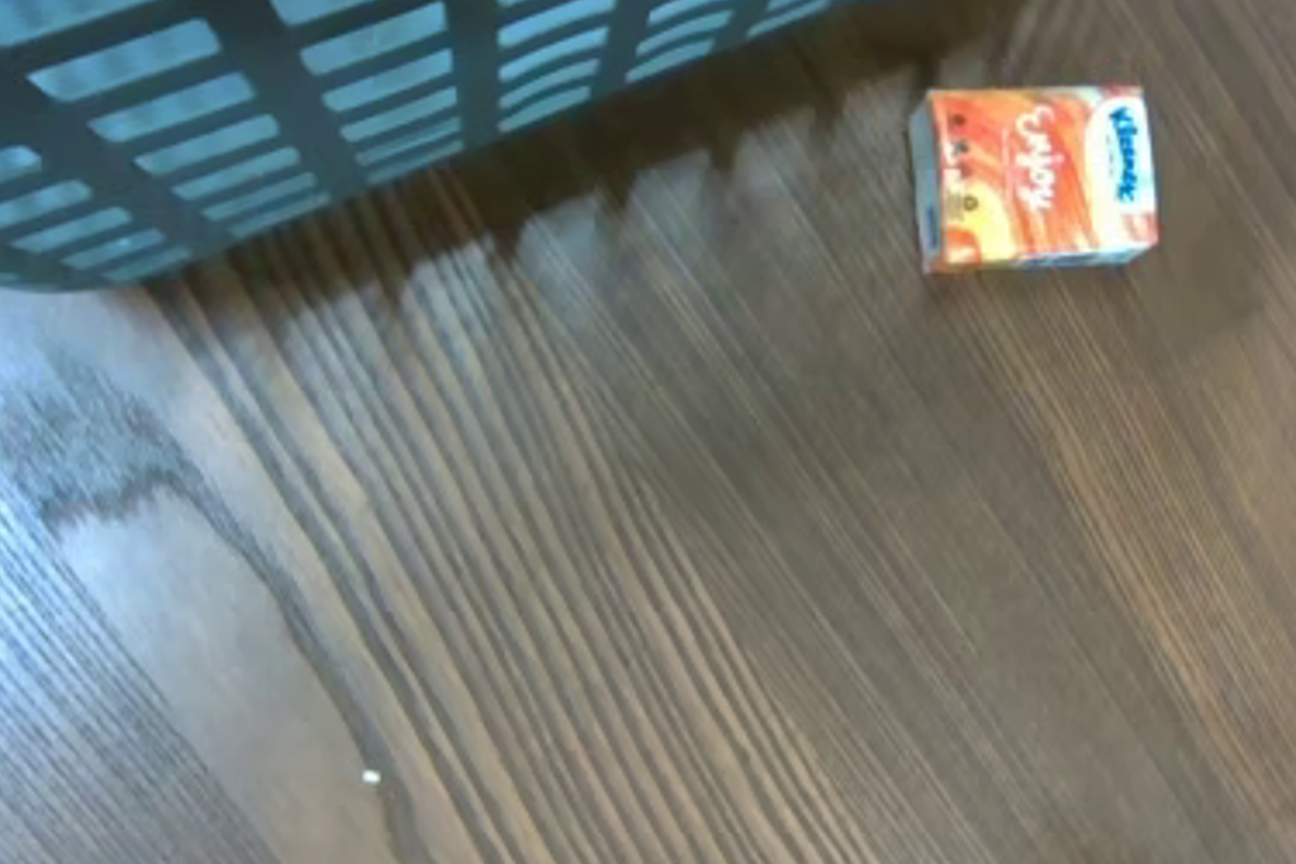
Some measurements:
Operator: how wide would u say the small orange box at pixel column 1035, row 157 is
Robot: 0.052 metres.
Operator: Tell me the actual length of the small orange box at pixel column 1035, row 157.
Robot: 0.076 metres.
